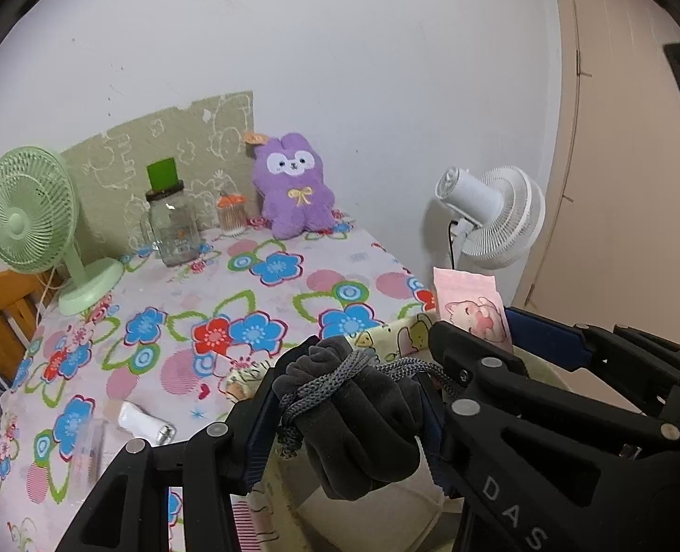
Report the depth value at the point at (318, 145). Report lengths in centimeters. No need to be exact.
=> approx. 59 centimeters
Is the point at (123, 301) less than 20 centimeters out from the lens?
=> nope
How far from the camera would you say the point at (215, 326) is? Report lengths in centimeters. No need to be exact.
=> approx. 33 centimeters
